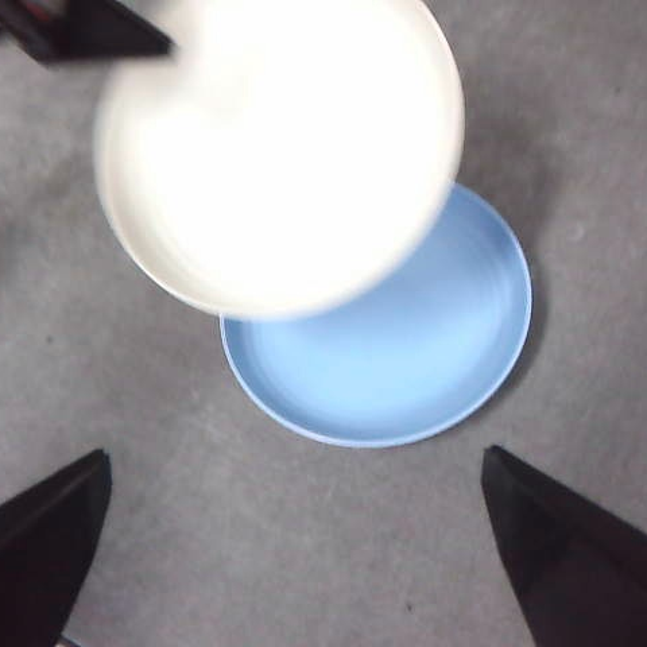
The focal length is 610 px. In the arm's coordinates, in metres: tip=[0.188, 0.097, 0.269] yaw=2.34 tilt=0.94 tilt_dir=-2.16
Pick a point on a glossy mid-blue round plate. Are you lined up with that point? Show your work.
Glossy mid-blue round plate: at (394, 353)
Spot straight below the gripper: (416, 605)
Gap right in the image: about 0.000 m
Gap up in the image: about 0.147 m
Image right, in the arm's axes = (cos(yaw), sin(yaw)) = (cos(2.34), sin(2.34)) = (-0.696, 0.718)
Image up, in the arm's axes = (-sin(yaw), cos(yaw)) = (-0.718, -0.696)
Move = gap right * image right + gap up * image up = 0.000 * (-0.696, 0.718) + 0.147 * (-0.718, -0.696) = (-0.106, -0.102) m
New position = tip + move = (0.188, 0.097) + (-0.106, -0.102) = (0.082, -0.005) m
Distance to move = sqrt((-0.106)^2 + (-0.102)^2) = 0.147 m
Lined up (within 0.02 m)? 0.147 >= 0.02, so no
